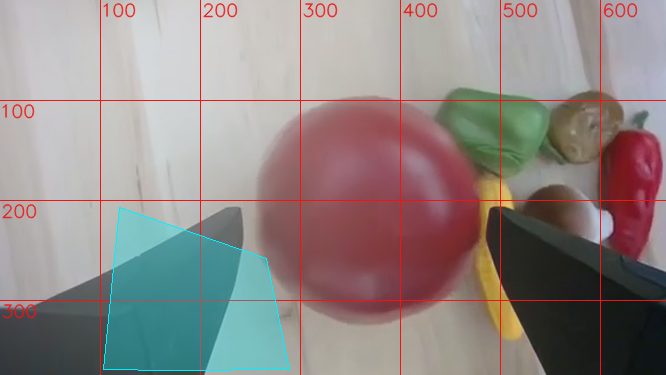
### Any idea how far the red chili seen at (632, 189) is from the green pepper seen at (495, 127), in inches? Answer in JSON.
{"value_in": 2.4}

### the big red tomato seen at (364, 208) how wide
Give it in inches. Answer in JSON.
{"value_in": 2.3}

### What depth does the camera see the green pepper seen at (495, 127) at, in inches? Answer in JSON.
{"value_in": 5.2}

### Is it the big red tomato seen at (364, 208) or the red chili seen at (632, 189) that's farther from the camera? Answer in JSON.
{"value": "red chili"}

